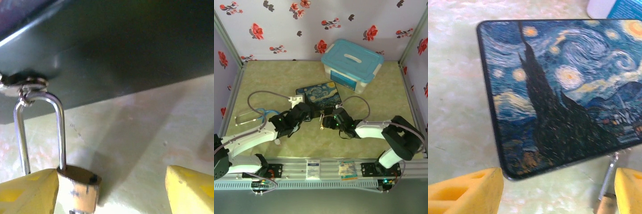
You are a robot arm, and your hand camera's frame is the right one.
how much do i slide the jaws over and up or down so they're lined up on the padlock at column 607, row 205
right by 61 millimeters; down by 141 millimeters
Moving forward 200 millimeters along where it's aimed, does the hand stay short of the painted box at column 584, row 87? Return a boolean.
false
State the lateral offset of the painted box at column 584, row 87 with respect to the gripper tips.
right by 27 millimeters
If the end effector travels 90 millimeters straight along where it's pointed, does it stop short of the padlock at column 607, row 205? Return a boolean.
false
